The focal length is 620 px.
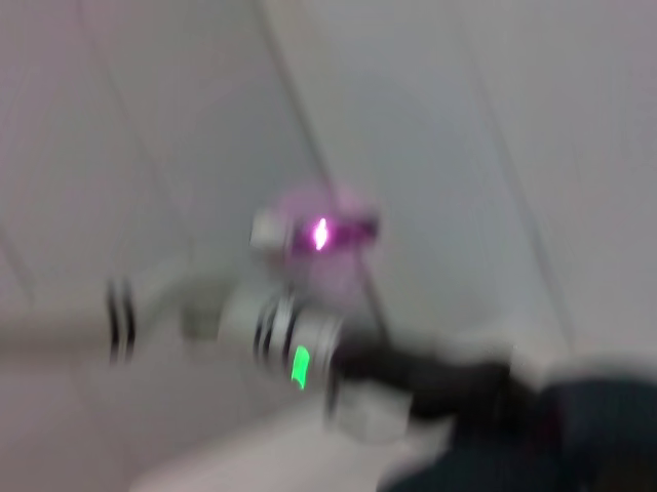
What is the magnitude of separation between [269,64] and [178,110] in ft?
0.670

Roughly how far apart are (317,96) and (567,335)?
0.659 metres

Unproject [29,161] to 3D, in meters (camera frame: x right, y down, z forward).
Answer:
(-0.580, -0.164, 1.188)

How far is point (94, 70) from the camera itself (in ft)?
3.922

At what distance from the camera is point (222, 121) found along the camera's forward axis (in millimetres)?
1256

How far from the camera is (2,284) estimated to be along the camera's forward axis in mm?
1186

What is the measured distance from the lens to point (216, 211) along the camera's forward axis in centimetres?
128.3

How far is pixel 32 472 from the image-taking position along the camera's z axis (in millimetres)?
1260

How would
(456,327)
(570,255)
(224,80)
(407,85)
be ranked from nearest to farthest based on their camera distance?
(570,255) → (407,85) → (456,327) → (224,80)

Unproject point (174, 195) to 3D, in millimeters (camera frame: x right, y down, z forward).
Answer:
(-326, -107, 1260)

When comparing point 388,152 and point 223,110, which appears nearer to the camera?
point 388,152

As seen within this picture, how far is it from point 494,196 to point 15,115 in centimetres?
91.4

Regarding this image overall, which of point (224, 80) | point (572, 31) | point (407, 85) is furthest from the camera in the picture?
point (224, 80)

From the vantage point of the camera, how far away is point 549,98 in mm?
589

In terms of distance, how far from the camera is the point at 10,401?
122.3 cm

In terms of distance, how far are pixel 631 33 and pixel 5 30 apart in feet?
3.612

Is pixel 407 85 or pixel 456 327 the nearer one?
pixel 407 85

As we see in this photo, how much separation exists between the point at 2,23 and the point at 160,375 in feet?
2.393

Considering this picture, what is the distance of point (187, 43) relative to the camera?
4.009 ft

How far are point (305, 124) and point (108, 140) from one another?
38.8 cm

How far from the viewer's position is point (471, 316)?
964mm

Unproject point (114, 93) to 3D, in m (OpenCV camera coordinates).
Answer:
(-0.426, -0.298, 1.208)

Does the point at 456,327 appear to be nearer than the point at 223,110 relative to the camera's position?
Yes
